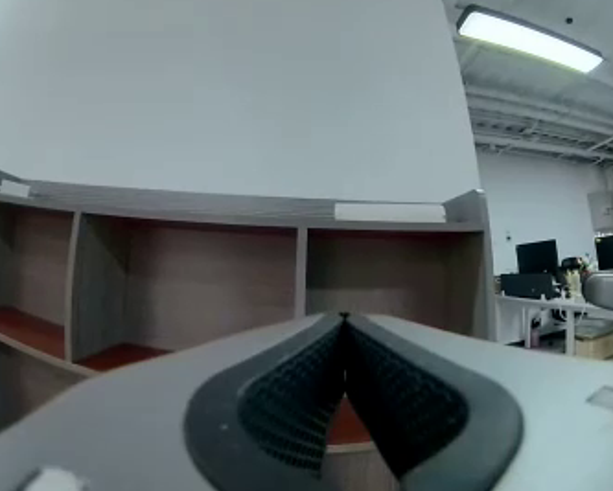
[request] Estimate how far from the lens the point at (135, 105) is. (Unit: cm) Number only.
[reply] 47.0
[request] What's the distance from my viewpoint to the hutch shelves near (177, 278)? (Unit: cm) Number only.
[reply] 45.0
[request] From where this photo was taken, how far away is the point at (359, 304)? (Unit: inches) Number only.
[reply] 17.9
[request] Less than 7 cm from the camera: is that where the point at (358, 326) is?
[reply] No
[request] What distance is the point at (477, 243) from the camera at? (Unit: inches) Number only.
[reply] 13.6
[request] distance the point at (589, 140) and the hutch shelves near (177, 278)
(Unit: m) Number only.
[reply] 5.079
